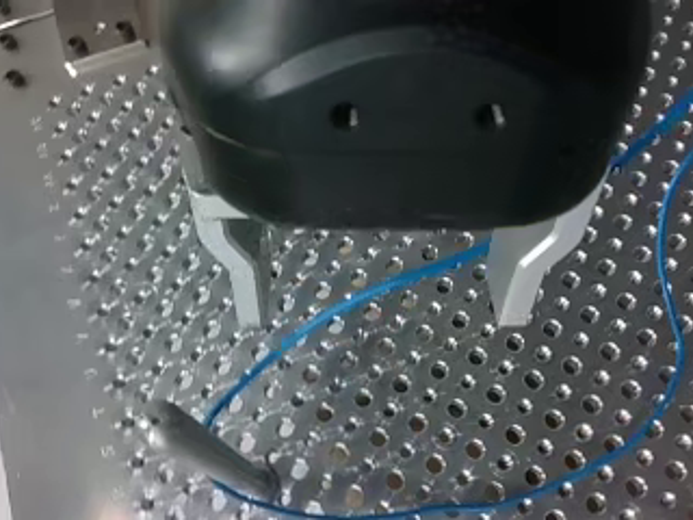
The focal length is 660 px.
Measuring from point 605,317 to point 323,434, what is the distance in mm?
151

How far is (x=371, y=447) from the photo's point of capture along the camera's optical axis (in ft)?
1.007

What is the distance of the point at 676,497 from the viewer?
29.5 cm

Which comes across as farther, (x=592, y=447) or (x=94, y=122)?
(x=94, y=122)

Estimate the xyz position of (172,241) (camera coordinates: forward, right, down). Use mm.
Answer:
(355, -94, -10)

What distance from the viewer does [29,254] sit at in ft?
1.161

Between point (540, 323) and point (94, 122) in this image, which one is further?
point (94, 122)

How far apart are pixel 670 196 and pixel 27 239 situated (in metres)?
0.347

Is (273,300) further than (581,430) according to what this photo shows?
Yes

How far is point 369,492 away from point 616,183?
209 millimetres

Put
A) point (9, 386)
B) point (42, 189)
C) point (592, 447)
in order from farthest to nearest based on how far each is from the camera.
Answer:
point (42, 189) > point (9, 386) > point (592, 447)

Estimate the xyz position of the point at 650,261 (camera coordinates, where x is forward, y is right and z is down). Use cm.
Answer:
(34.2, 15.6, 0.1)

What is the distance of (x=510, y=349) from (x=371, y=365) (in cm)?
6.9

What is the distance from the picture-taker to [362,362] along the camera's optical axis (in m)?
0.324

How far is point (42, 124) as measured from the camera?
0.388 metres

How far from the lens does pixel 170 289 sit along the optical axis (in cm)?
34.4

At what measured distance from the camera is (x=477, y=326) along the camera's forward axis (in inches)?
12.98

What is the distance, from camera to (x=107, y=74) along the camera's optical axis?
402 mm

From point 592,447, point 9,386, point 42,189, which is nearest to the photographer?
point 592,447

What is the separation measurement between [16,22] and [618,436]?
1.392 ft

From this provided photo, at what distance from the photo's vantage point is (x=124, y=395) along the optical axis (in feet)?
1.054

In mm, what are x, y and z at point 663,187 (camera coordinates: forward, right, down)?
(359, 170, -39)

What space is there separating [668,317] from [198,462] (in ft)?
0.812
